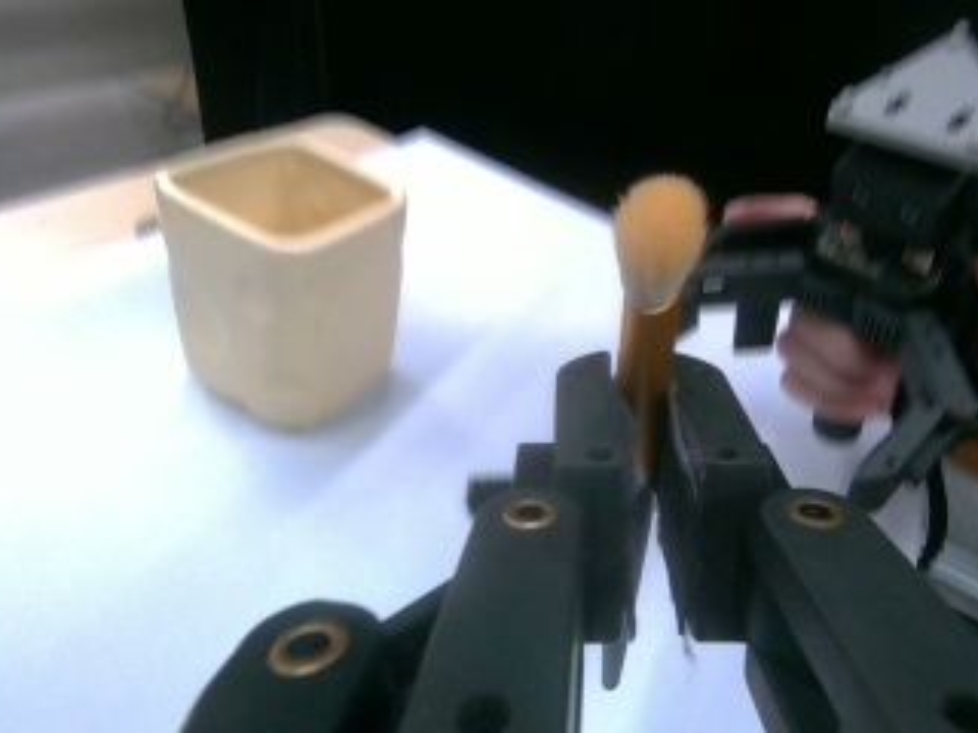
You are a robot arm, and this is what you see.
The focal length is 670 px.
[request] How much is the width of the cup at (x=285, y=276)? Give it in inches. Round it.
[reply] 4 inches
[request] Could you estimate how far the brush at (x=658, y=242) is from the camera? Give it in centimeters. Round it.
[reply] 8 centimeters
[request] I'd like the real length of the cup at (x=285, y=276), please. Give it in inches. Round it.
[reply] 5 inches
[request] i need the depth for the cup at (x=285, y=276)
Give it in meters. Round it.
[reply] 0.26 meters
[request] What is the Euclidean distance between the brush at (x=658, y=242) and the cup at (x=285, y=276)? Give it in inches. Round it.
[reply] 9 inches
